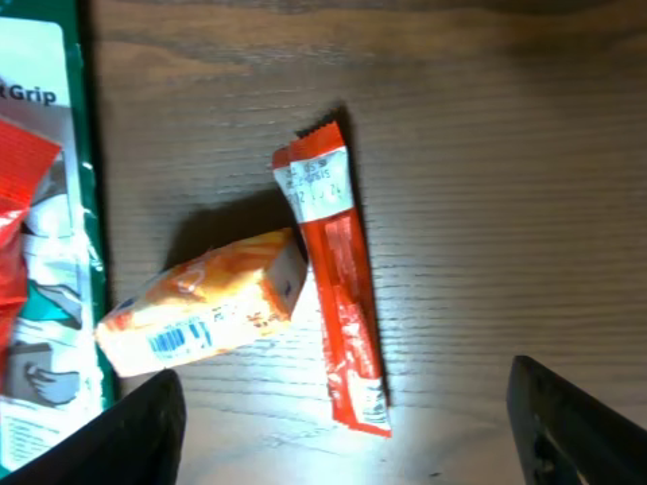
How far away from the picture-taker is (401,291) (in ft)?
0.662

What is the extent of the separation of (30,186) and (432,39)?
6.24 inches

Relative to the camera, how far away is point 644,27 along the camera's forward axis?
0.154 m

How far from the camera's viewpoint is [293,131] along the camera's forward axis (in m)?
0.181

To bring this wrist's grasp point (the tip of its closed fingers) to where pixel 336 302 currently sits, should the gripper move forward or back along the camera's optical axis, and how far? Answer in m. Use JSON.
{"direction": "forward", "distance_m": 0.088}

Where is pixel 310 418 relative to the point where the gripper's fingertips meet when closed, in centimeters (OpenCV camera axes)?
(-0.9, 5.9, 13.8)

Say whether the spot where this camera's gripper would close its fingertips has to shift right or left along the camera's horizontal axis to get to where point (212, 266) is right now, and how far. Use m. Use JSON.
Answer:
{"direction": "left", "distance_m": 0.044}

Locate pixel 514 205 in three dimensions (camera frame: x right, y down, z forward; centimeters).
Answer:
(8.1, -1.6, 18.2)

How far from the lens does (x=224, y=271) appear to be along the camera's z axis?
0.519 feet

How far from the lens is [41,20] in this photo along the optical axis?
0.163m

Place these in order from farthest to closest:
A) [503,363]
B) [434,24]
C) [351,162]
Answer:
[503,363] > [351,162] > [434,24]

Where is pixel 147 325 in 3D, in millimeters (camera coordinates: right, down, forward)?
(-64, 30, 161)

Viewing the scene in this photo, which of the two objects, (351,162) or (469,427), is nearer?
(351,162)

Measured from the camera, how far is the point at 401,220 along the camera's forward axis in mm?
189

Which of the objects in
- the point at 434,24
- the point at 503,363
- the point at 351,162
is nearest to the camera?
the point at 434,24

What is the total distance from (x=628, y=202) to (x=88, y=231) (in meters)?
0.232

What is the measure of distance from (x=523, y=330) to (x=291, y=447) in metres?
0.139

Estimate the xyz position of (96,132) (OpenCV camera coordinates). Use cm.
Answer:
(-9.8, -4.7, 19.0)

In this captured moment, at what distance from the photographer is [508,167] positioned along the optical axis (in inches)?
6.96

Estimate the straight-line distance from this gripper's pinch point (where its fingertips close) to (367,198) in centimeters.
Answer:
10.8

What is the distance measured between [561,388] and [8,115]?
20.6 cm

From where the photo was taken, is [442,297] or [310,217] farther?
[442,297]

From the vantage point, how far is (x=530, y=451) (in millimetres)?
82

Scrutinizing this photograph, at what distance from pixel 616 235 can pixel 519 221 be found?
0.042 m

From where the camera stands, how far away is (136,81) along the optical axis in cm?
18.1

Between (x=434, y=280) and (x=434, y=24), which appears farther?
(x=434, y=280)

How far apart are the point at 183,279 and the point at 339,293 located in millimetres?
61
